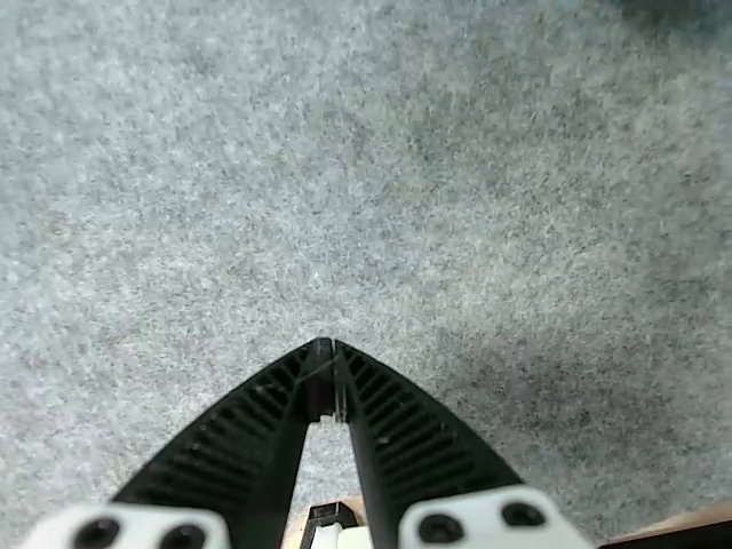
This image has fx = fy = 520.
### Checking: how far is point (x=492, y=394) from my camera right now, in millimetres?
About 196 millimetres.

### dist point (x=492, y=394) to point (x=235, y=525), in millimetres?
About 139 millimetres.

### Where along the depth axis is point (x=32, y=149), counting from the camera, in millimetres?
About 175 millimetres.

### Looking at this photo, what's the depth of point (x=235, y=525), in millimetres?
About 76 millimetres.

